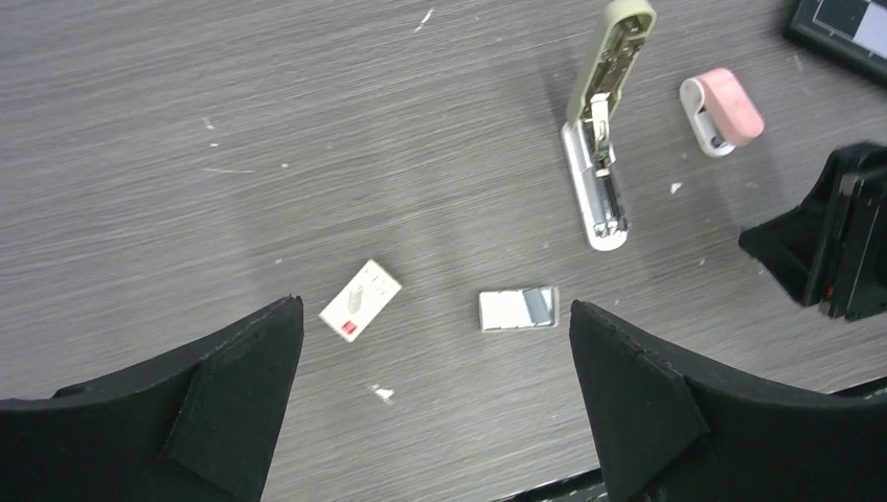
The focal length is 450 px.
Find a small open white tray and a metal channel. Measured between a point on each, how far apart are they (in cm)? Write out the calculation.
Small open white tray: pixel (517, 307), depth ≈ 33.9 cm
Metal channel: pixel (595, 192), depth ≈ 33.6 cm
Offset in the image plane ≈ 10.4 cm
Depth offset = 33.9 - 33.6 = 0.3 cm
Total distance = √(offset in the image plane² + depth offset²) = √(10.4² + 0.3²) = 10.4 cm
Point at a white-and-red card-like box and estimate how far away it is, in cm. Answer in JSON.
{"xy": [360, 299], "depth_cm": 32.5}
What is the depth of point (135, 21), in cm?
34.5
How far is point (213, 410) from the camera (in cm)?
9.0
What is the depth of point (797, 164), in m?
0.367
